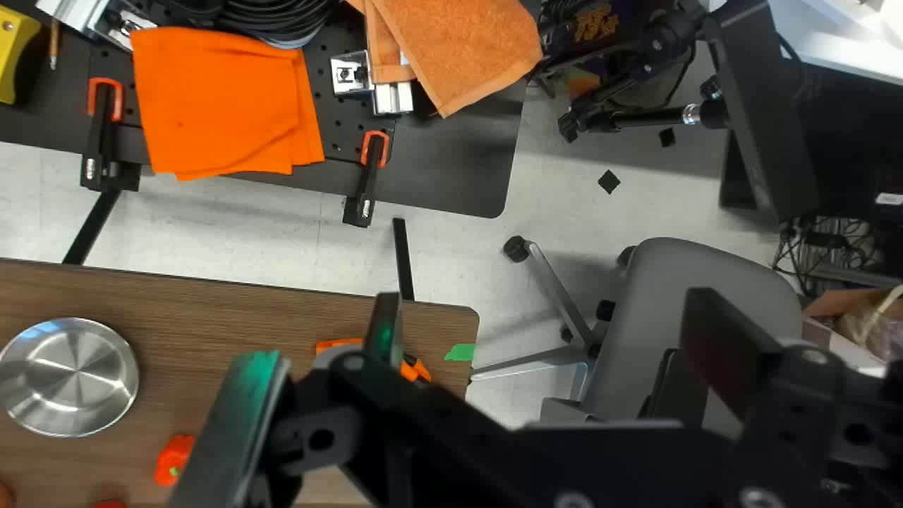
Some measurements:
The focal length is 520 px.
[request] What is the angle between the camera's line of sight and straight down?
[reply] 20 degrees
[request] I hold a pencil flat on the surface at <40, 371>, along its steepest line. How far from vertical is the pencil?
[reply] 83 degrees
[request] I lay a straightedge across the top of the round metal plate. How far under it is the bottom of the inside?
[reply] 2 cm
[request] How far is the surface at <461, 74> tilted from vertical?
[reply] 80 degrees
